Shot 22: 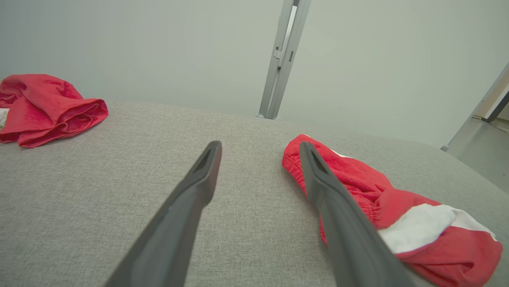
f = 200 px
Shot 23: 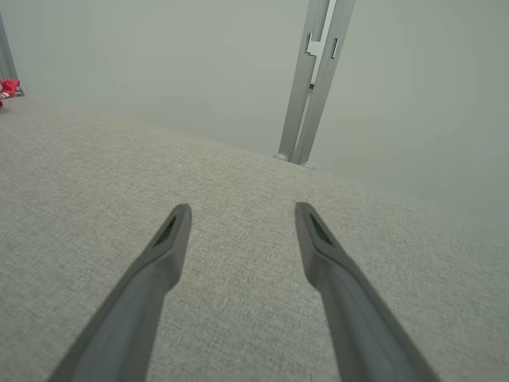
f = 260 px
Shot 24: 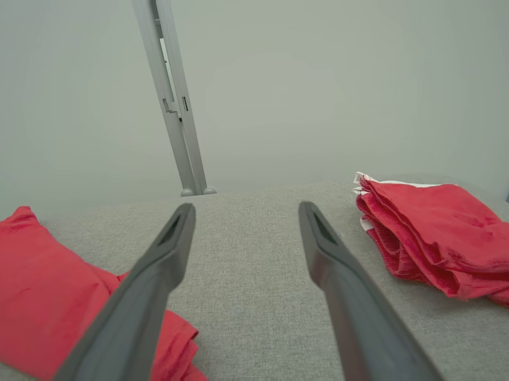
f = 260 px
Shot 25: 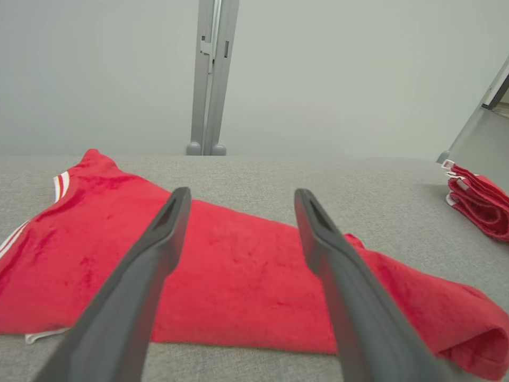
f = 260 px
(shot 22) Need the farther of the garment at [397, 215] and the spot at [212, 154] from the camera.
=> garment at [397, 215]
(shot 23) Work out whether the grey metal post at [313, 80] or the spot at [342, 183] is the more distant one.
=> grey metal post at [313, 80]
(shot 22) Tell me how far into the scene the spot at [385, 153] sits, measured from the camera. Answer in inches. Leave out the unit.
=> 17.1
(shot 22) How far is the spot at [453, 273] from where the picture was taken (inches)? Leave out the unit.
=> 7.4
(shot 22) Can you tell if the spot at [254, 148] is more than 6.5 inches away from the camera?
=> yes
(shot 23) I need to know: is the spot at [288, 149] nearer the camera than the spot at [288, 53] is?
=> no
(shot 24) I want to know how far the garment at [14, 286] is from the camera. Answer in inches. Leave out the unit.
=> 9.6
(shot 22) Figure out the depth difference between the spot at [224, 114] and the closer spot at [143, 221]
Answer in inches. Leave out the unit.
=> 10.3
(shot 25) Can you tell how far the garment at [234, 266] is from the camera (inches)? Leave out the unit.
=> 8.2
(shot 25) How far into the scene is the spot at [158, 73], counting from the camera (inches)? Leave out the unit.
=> 22.3
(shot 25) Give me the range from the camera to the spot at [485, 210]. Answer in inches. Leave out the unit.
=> 15.5
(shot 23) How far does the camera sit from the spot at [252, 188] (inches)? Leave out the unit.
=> 10.2
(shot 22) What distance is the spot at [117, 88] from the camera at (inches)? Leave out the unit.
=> 27.3
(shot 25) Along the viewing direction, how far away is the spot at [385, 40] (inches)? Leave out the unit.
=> 27.0
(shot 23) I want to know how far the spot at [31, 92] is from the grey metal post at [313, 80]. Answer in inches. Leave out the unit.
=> 38.5
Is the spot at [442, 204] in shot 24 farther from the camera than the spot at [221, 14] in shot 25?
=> no
